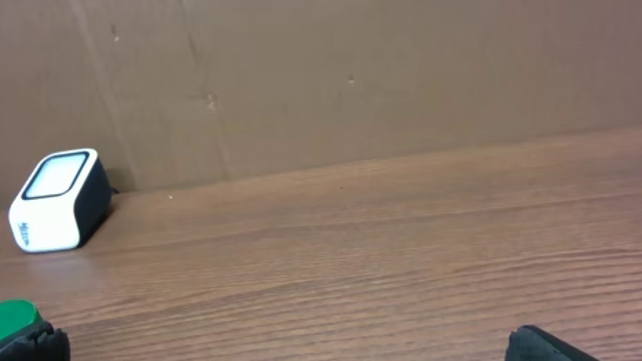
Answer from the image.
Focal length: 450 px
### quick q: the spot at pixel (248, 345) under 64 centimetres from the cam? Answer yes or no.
yes

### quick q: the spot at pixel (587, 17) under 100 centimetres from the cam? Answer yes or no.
yes

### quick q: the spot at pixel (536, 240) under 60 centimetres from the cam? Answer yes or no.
yes

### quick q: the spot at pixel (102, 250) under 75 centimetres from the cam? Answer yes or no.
yes

